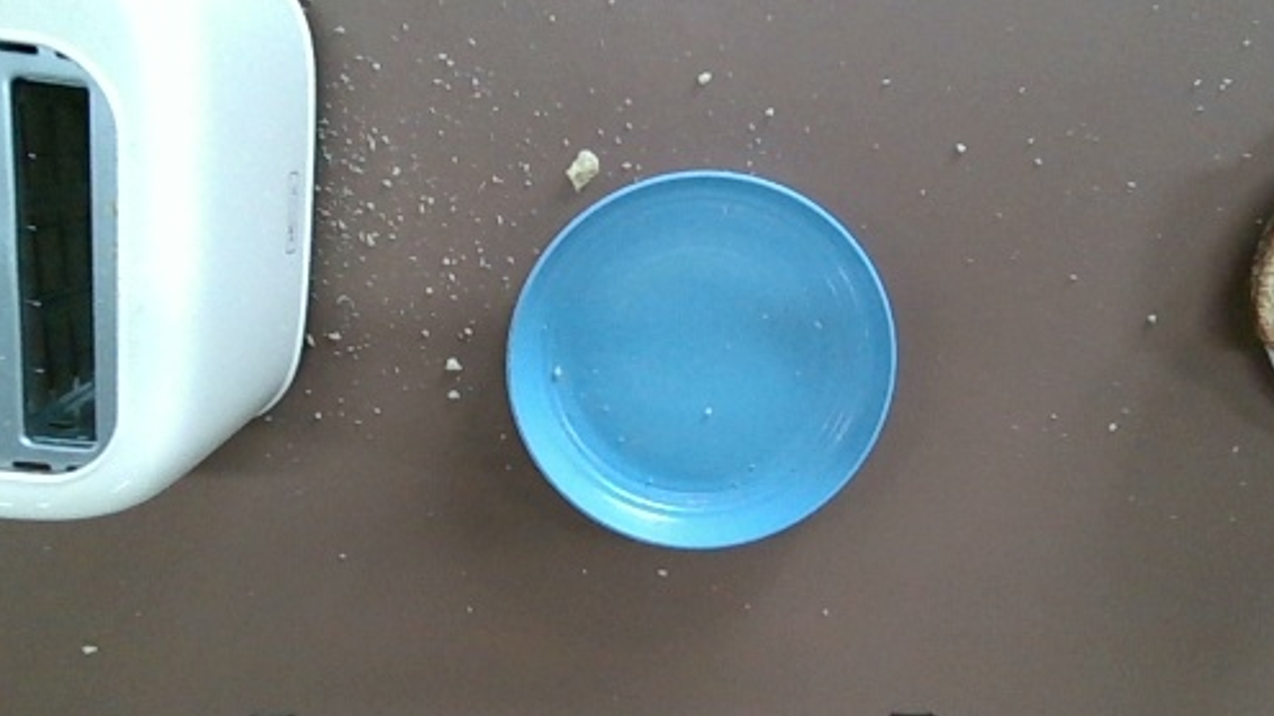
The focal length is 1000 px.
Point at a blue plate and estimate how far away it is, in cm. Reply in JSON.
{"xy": [699, 334], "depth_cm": 51.8}
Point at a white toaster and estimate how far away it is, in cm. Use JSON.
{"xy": [73, 80], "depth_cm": 32.5}
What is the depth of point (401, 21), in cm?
47.5
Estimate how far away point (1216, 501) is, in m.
0.568
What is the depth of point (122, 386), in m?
0.346
